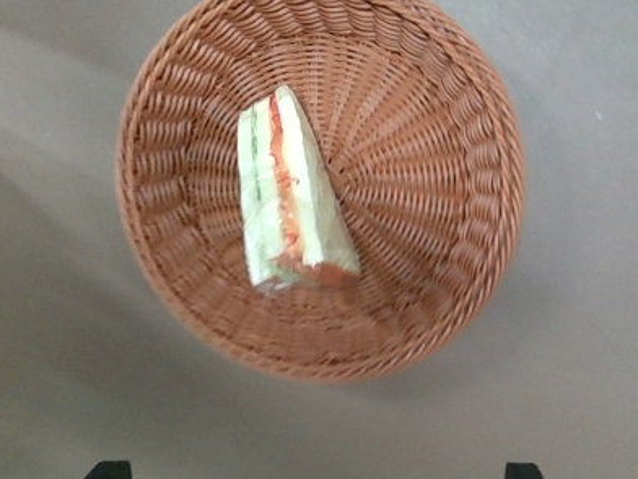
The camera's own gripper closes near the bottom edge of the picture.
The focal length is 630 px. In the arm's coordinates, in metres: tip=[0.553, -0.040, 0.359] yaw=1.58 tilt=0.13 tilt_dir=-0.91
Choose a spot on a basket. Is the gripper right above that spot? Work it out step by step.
Basket: pixel (407, 105)
Where the gripper would land: (398, 229)
Gap right in the image ≈ 0.007 m
Gap up in the image ≈ 0.094 m
Image right, in the arm's axes = (cos(yaw), sin(yaw)) = (cos(1.58), sin(1.58)) = (-0.009, 1.000)
Image up, in the arm's axes = (-sin(yaw), cos(yaw)) = (-1.000, -0.009)
Move = gap right × image right + gap up × image up = 0.007 × (-0.009, 1.000) + 0.094 × (-1.000, -0.009) = (-0.094, 0.006) m
Goal = tip + move = (0.553, -0.040) + (-0.094, 0.006) = (0.459, -0.034) m
Distance to move = √((-0.094)² + 0.006²) = 0.094 m
Lined up (within 0.02 m)? 0.094 ≥ 0.02, so no
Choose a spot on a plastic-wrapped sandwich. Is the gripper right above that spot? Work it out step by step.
Plastic-wrapped sandwich: pixel (295, 232)
Where the gripper would land: (398, 229)
Gap right in the image ≈ -0.058 m
Gap up in the image ≈ 0.018 m
Image right, in the arm's axes = (cos(yaw), sin(yaw)) = (cos(1.58), sin(1.58)) = (-0.009, 1.000)
Image up, in the arm's axes = (-sin(yaw), cos(yaw)) = (-1.000, -0.009)
Move = gap right × image right + gap up × image up = -0.058 × (-0.009, 1.000) + 0.018 × (-1.000, -0.009) = (-0.017, -0.058) m
Goal = tip + move = (0.553, -0.040) + (-0.017, -0.058) = (0.536, -0.098) m
Distance to move = √((-0.017)² + (-0.058)²) = 0.060 m
Lined up (within 0.02 m)? 0.060 ≥ 0.02, so no
